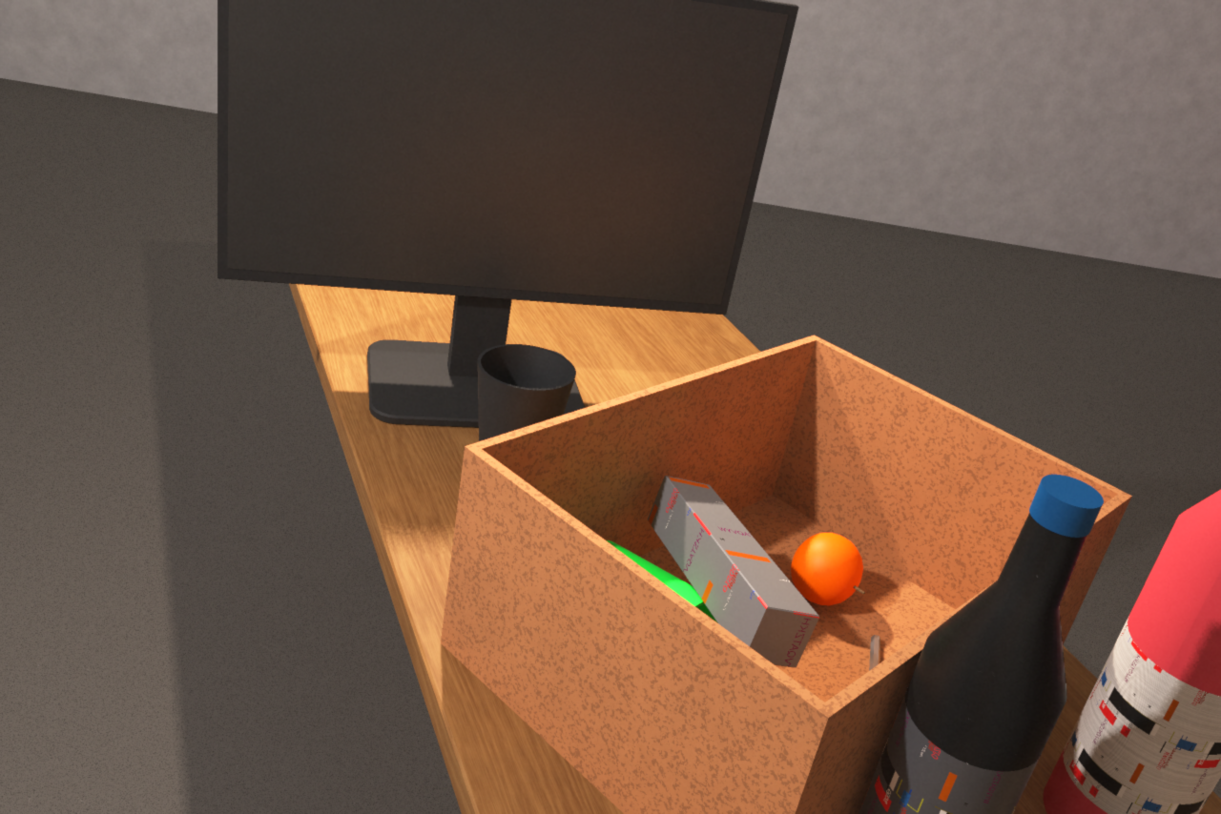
measured depth of the bottle at <990, 676>: 56.5 centimeters
front-most of the box at <732, 571>, the monitor at <492, 161>: the box
depth at the spot at pixel <1213, 809>: 80.0 centimeters
distance from camera to the spot at pixel <1023, 769>: 58.6 centimeters
the spot at pixel <434, 537> camera range: 92.9 centimeters
the spot at pixel <550, 624> distance from lens: 71.5 centimeters
lens-to-spot at pixel <797, 539> distance: 101.3 centimeters
